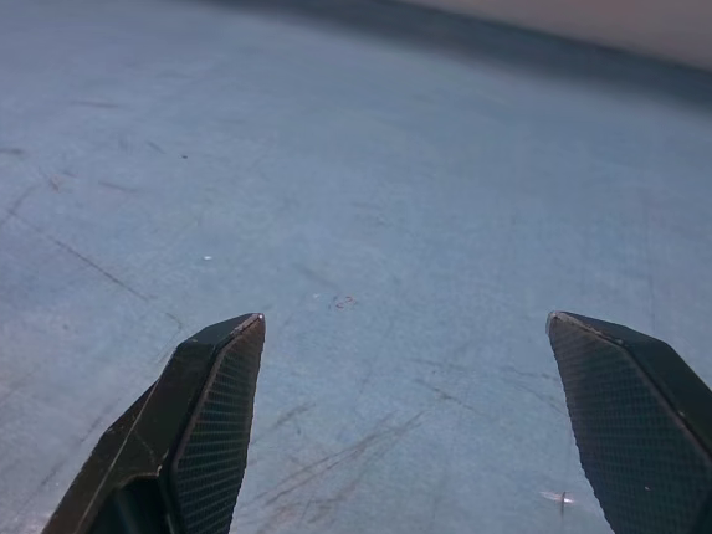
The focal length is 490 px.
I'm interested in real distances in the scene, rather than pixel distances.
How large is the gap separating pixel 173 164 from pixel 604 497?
254 mm

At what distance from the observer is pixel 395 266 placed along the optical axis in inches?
8.86

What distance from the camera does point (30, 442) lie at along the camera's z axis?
151 millimetres

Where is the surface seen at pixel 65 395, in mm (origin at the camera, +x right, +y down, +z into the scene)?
(-99, 44, 164)

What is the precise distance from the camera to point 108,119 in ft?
0.979

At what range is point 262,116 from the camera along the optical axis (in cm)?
31.8

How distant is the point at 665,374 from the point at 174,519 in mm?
73

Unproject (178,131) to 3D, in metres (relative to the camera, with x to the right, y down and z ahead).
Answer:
(-0.108, -0.082, 0.296)

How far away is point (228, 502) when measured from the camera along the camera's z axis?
7.9 cm

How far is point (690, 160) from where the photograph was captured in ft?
1.054

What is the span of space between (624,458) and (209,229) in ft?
0.649

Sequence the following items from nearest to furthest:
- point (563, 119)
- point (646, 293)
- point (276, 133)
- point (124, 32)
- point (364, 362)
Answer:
point (364, 362), point (646, 293), point (276, 133), point (563, 119), point (124, 32)

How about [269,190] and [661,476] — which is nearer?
[661,476]

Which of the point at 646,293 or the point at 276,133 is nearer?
the point at 646,293

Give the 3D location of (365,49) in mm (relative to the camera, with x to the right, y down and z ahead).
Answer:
(9, -186, 420)

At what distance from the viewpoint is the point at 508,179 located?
0.942ft

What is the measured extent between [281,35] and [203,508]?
433mm

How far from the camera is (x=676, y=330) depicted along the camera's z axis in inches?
8.25

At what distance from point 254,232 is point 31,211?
10.7cm

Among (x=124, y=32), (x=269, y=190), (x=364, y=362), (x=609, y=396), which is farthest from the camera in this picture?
(x=124, y=32)

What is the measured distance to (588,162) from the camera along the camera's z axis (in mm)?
309

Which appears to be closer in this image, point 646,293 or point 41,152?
point 646,293
